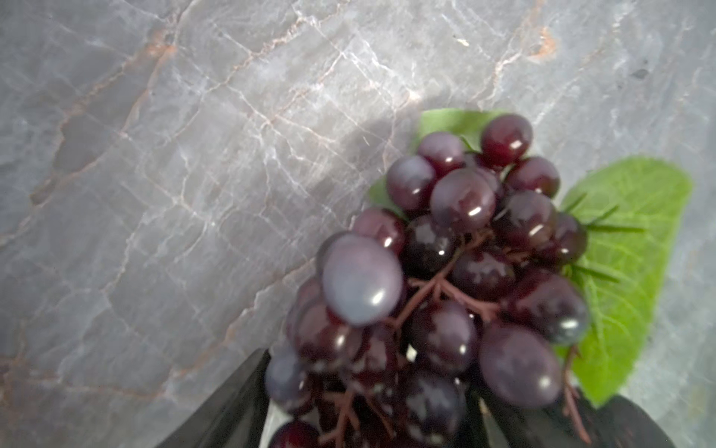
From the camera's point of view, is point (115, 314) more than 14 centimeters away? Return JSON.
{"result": false}
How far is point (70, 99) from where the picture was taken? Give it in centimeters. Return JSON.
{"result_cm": 9}
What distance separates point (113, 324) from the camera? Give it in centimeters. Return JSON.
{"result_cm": 9}
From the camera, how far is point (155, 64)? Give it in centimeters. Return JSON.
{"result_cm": 10}
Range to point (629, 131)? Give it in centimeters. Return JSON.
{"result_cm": 14}
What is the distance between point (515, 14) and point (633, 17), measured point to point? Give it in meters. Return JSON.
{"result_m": 0.08}
